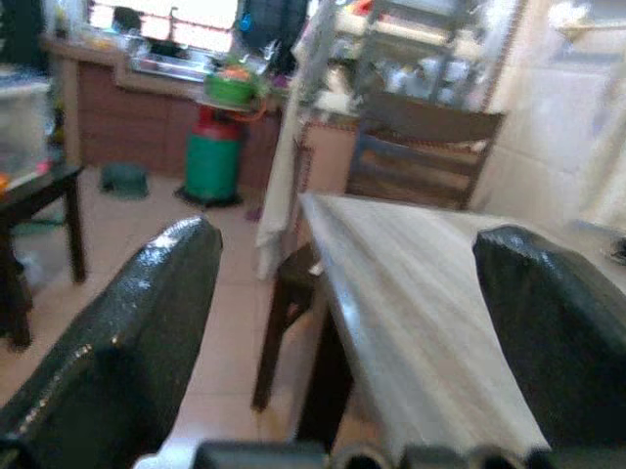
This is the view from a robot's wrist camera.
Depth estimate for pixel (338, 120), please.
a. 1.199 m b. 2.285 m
a.
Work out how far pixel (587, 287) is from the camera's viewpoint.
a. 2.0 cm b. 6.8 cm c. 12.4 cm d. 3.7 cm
b.
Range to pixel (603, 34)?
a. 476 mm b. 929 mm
b.
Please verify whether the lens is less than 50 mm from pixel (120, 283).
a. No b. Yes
a.
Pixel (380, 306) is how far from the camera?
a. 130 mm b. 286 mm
b.
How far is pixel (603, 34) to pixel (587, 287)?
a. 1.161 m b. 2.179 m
a.
